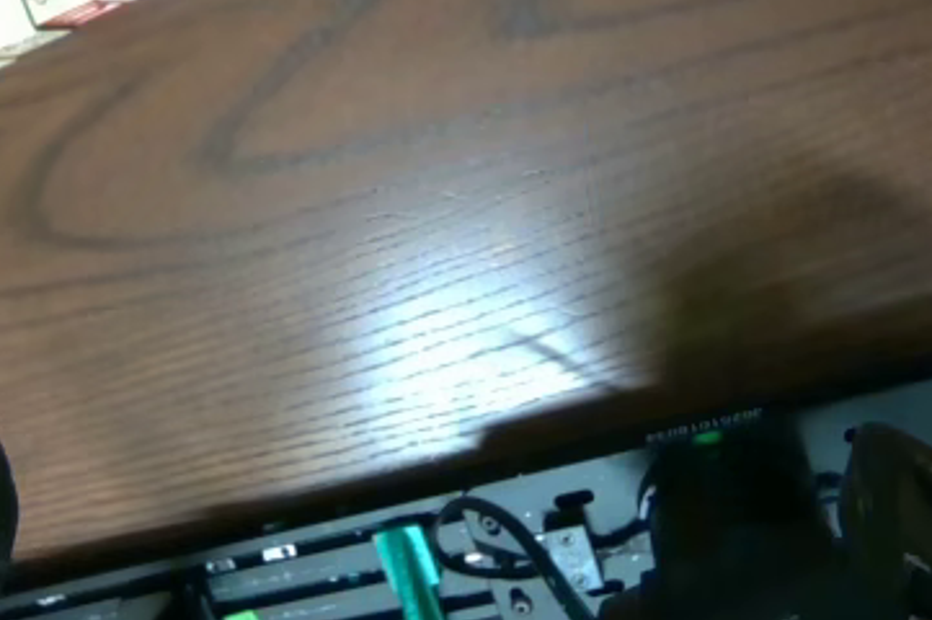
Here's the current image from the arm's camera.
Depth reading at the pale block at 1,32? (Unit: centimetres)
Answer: 33.2 cm
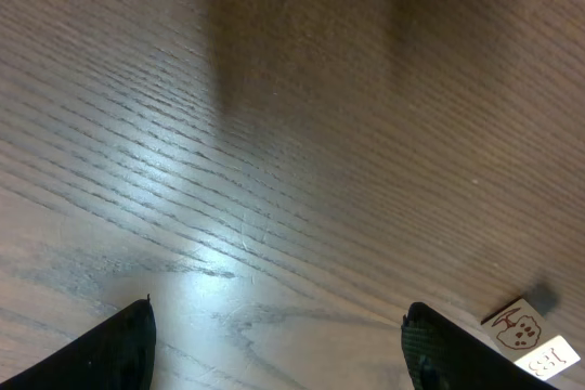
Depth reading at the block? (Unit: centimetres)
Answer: 19.3 cm
